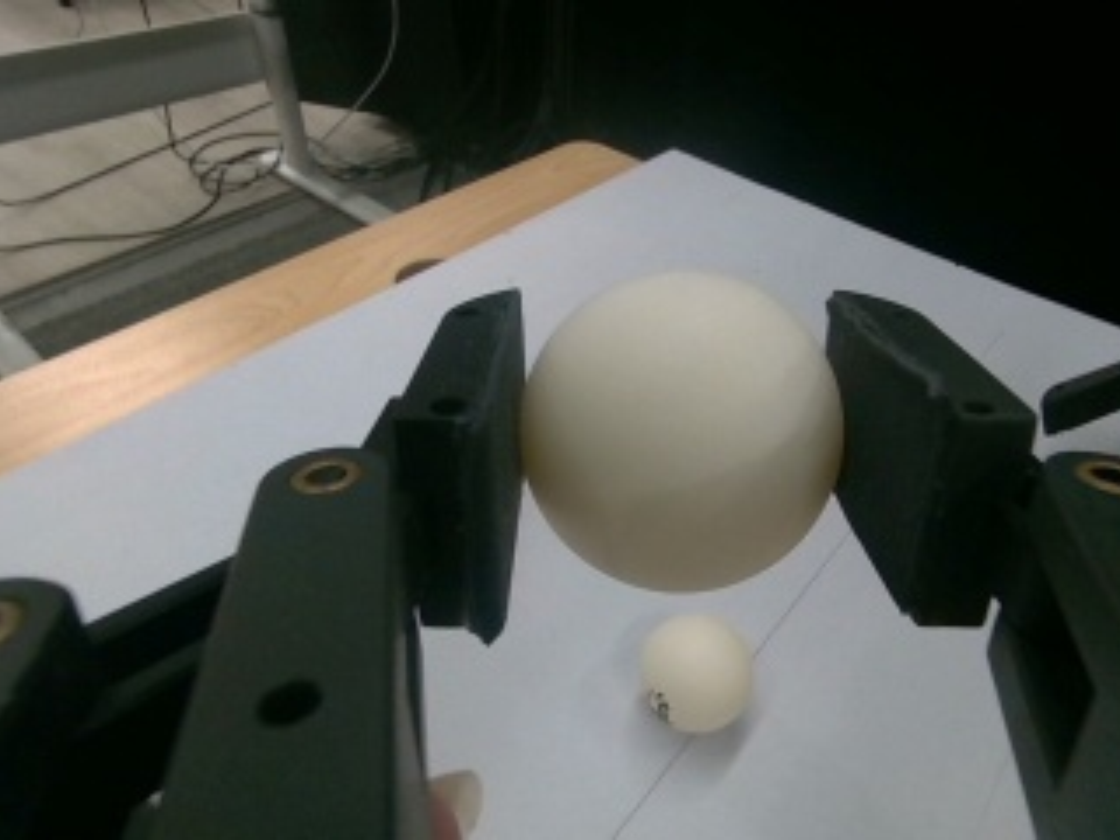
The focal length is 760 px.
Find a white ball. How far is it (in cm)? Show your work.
Pixel: (694, 652)
Edge pixels: (696, 617), (696, 733)
Span in pixels = 733 − 617 = 116 px
True span ≈ 3.7 cm
Depth = focal length × true span ÷ span in pixels = 760 × 3.7 ÷ 116 = 24.2 cm
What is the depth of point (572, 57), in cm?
149.7
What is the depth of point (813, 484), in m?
0.10
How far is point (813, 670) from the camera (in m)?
0.29
